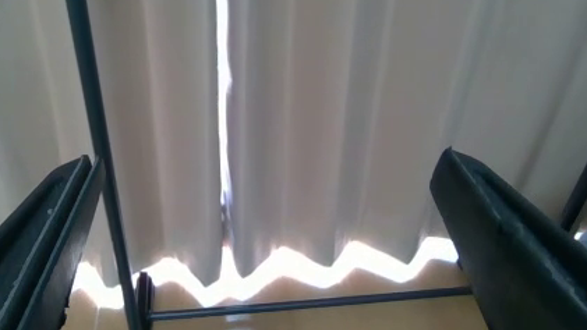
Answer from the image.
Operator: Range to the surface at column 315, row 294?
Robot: About 100.7 cm.
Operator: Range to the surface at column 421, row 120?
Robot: About 88.6 cm.
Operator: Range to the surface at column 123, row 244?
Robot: About 67.7 cm.
